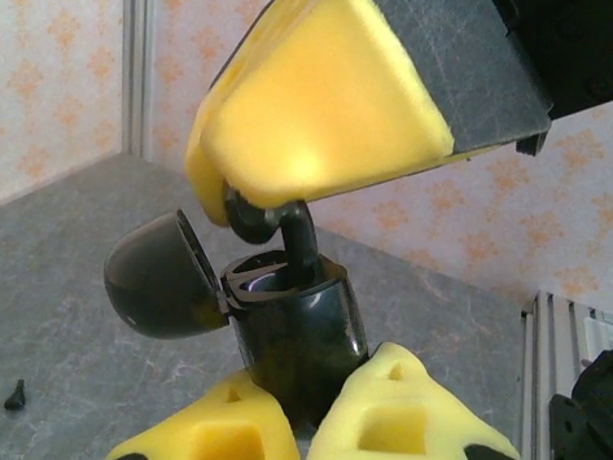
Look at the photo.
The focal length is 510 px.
Identify the one closer to the camera: the point at (138, 13) or the point at (209, 439). Use a full sentence.
Answer:
In the depth comparison of the point at (138, 13) and the point at (209, 439), the closer one is the point at (209, 439).
which is deeper the point at (49, 8) or the point at (428, 130)
Use a full sentence.
Answer:
Comparing the point at (428, 130) and the point at (49, 8), the more distant object is the point at (49, 8).
Judging by depth only, is the point at (14, 412) nearer to the viewer than the point at (552, 447)? Return a boolean.
Answer:
True
From this vantage point, how far off is the point at (93, 170)? Use a full sentence.
Answer:
The distance from the camera to the point at (93, 170) comes out to 828 mm.
How far is the point at (93, 170) away from the point at (428, 130)? Use a full sentence.
Answer:
The actual distance between the point at (93, 170) and the point at (428, 130) is close to 836 mm.
